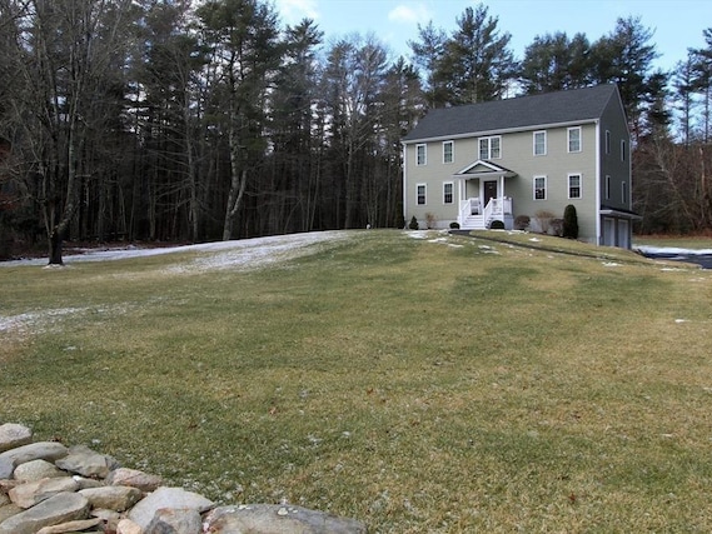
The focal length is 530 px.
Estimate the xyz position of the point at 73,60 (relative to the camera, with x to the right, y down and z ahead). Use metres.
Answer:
(-8.12, -5.94, 15.45)

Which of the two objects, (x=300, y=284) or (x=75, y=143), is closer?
(x=300, y=284)

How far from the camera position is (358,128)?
35786 millimetres

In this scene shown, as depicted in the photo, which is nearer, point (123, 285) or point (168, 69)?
point (123, 285)

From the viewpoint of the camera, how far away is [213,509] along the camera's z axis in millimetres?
2604

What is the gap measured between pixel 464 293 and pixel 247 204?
1214 inches

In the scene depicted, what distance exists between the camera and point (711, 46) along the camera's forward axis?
36384 millimetres

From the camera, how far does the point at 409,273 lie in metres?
12.1

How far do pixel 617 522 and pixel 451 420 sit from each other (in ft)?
4.88

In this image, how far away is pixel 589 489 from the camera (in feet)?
9.26

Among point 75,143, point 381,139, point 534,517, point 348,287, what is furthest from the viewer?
point 381,139

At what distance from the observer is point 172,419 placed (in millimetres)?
3970

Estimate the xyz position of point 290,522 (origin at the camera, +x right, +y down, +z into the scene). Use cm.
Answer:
(-30, 118, 246)

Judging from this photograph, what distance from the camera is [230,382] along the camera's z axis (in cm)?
484

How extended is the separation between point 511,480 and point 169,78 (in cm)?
3114

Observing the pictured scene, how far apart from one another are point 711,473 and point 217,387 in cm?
368

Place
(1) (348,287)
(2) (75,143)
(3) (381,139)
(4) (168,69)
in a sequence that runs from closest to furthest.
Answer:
(1) (348,287)
(2) (75,143)
(4) (168,69)
(3) (381,139)

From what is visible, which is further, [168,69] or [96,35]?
[168,69]

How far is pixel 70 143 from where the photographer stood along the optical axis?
16.0 meters

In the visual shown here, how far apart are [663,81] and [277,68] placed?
27.1 meters

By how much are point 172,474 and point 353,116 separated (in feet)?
112

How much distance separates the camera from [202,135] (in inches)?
1197

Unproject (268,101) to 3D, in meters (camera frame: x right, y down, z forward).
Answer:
(-4.87, -9.21, 29.71)
